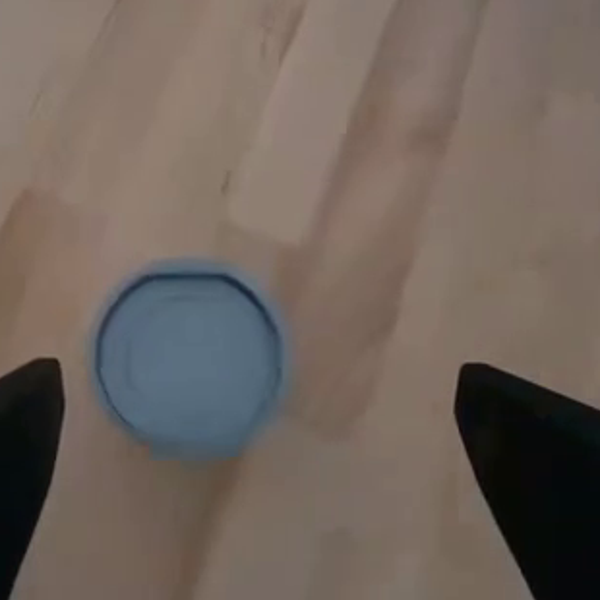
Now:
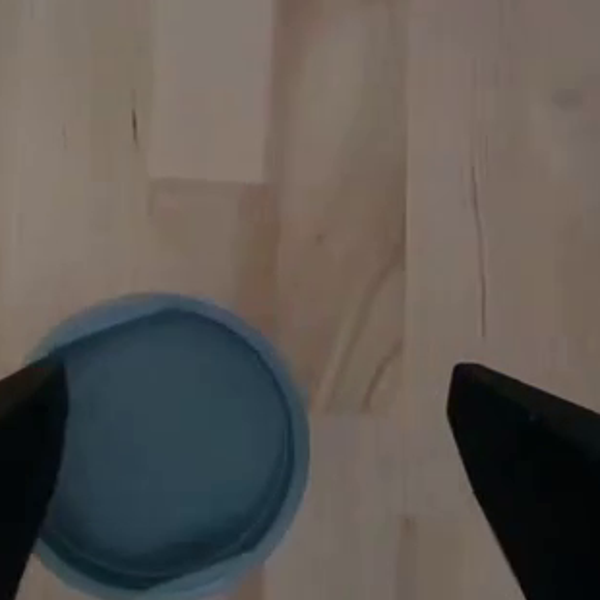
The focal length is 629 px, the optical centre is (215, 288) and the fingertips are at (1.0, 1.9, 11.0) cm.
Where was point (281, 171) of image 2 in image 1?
[317, 243]
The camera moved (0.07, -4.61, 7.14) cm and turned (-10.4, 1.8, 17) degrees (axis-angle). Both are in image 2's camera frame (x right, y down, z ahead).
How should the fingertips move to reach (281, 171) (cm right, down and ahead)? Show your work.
Match in image 1: (317, 243)
Lens distortion: small
Corrected for the turn = (317, 243) rotated by (10.4, -1.8, -17) degrees = (265, 101)
Shift in y = 101 - 171 = -70 px
Pixels from centre = 101 - 288 = -187 px
Depth = (focal length * move down - pixels from centre * move ahead) / shift = (629 * (-4.61) - (-187) * 7.14) / (-70) = (-2899.69 - (-1335.18)) / (-70) = -1564.51 / (-70) = 22.4 cm
Right of the camera = (x - centre x) * depth / focal length = (281 - 215) * 22.4 / 629 = 2.4 cm
Down from the camera = (y - centre y) * depth / focal length = (171 - 288) * 22.4 / 629 = -4.2 cm
From the fingertips = (right, down, depth) - fingertips = (2.4, -4.2, 22.4) - (1.0, 1.9, 11.0) = (1.4, -6.1, 11.4) cm
Between the fingers? no
